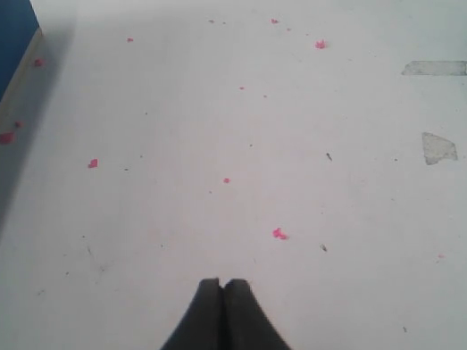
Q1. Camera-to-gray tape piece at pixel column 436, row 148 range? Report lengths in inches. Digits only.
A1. 11.5

